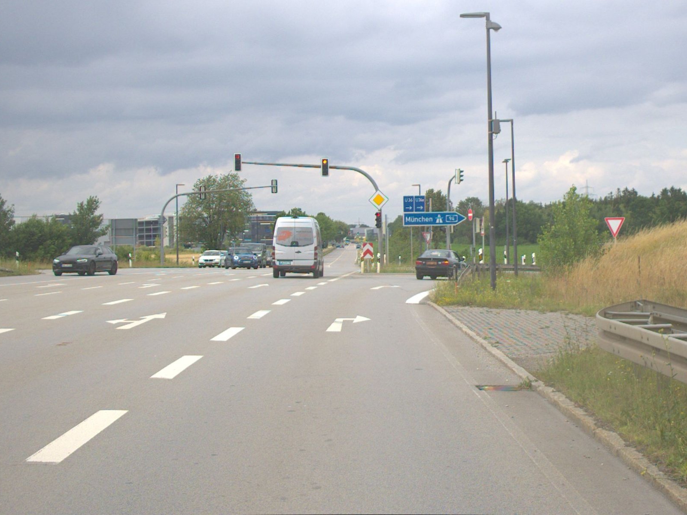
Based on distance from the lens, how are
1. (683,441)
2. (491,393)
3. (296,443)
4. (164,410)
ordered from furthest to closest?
(491,393) > (164,410) > (296,443) > (683,441)

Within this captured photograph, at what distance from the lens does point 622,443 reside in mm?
10667

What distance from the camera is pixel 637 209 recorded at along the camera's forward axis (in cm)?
7463

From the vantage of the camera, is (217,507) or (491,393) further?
(491,393)

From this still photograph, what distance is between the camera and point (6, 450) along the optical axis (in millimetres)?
11012

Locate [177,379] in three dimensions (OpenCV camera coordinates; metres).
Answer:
(-1.87, 1.37, 16.68)

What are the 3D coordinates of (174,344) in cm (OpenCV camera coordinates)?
(-255, 131, 2235)

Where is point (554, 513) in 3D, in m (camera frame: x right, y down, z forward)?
(1.23, 1.48, 8.56)

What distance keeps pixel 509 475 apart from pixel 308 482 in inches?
54.7

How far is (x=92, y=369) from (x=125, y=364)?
0.90 meters

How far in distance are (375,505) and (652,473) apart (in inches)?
75.9

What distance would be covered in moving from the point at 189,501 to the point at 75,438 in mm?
2908

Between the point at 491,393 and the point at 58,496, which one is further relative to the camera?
the point at 491,393

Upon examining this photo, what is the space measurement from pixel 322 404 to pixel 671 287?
20.0 metres

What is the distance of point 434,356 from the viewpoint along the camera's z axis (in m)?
20.3

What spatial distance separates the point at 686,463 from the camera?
365 inches

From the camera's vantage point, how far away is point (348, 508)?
28.7 ft

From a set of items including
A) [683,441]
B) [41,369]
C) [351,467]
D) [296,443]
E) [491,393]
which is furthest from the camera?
[41,369]

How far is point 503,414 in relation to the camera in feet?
44.5

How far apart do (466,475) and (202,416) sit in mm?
3883

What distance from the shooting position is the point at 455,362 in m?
19.2

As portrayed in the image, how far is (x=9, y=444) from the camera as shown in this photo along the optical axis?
1137 centimetres

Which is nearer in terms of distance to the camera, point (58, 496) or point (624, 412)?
point (58, 496)
